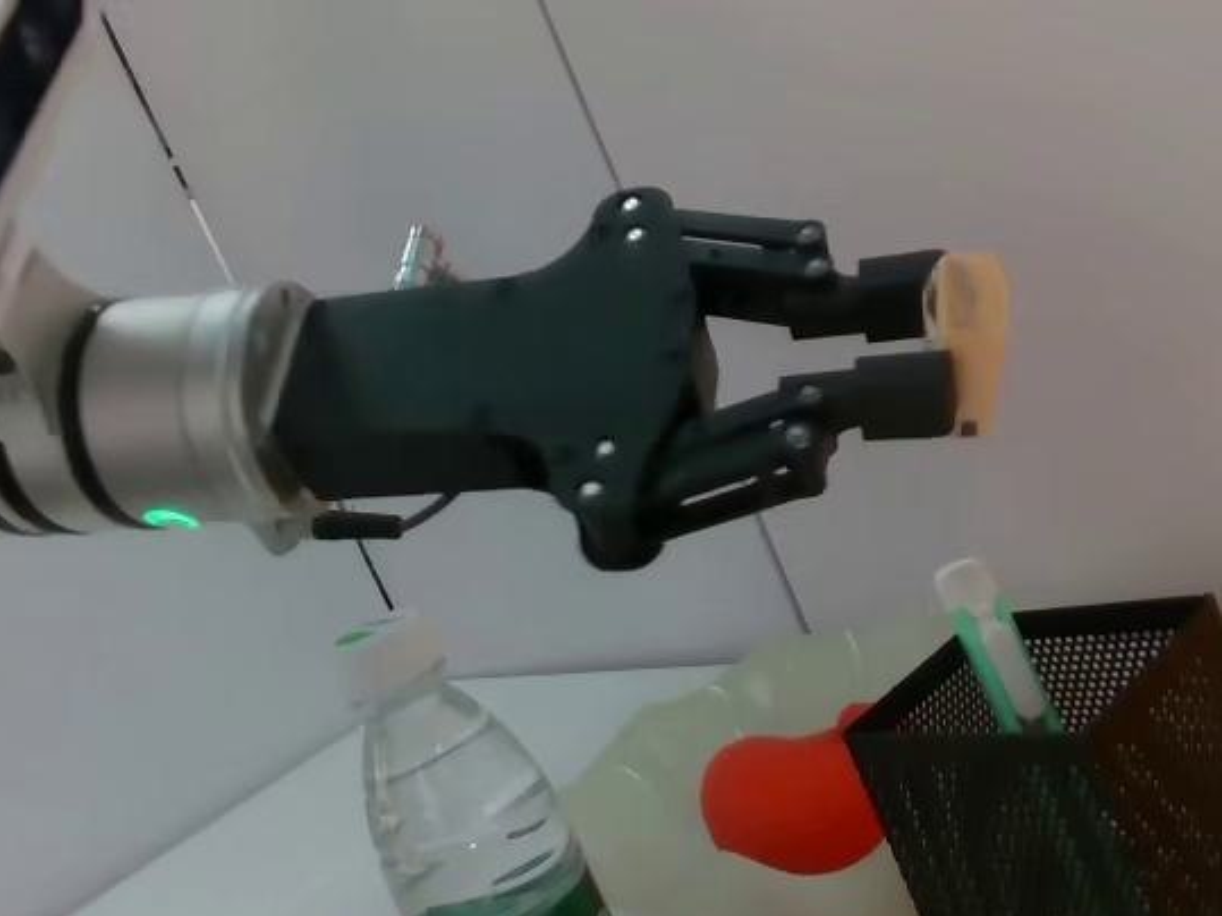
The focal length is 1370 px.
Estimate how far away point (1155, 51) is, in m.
0.52
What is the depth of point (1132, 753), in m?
0.32
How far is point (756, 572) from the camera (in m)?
0.79
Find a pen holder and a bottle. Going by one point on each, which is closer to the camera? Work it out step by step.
Pen holder: at (1057, 855), depth ~ 33.4 cm
Bottle: at (484, 867), depth ~ 41.0 cm
Compare the depths: 33.4 < 41.0
Answer: pen holder
